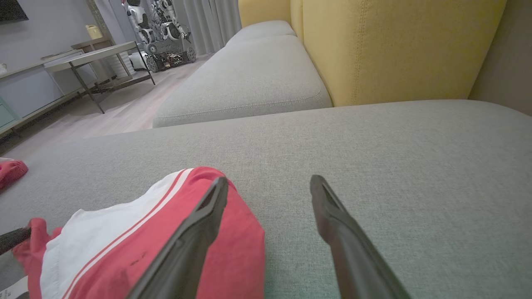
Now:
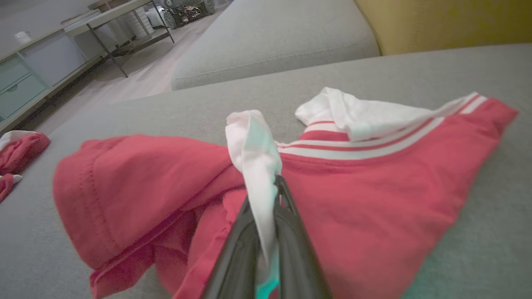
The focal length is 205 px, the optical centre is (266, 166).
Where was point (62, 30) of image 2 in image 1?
[42, 65]
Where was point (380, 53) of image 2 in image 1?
[332, 104]
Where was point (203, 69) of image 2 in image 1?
[184, 111]
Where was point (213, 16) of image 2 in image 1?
[194, 64]
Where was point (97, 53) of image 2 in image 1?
[74, 89]
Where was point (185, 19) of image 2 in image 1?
[167, 64]
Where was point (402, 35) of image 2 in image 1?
[345, 92]
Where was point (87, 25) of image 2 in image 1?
[69, 63]
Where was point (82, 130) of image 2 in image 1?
[65, 159]
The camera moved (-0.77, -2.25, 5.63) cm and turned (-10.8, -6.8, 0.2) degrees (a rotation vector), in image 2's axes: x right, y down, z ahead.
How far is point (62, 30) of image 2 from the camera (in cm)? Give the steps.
In image 1: (42, 65)
Lens distortion: too large to triangulate
Depth by eye ≈ 175.7 cm
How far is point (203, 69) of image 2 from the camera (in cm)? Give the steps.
In image 1: (184, 111)
Lens distortion: small
Corrected for the turn = (184, 111) rotated by (10.8, 6.8, -0.2) degrees = (206, 70)
Shift in x = 206 - 203 = 3 px, too small to triangulate
Depth by eye ≈ 53.0 cm
